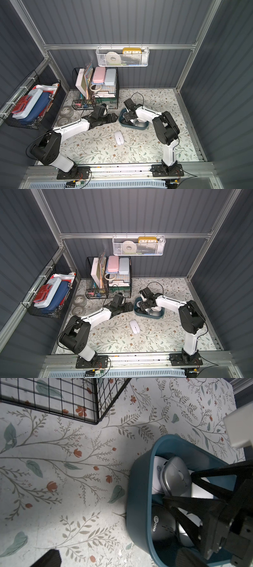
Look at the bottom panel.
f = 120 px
The lateral move that lines the hand up with the grey mouse at (176,473) is 10 cm right.
For the fingers to line up with the black mouse at (164,526), the hand should shift 7 cm right.
Only counting the approach direction, the black mouse at (164,526) is forward of the fingertip plane by 8 cm.
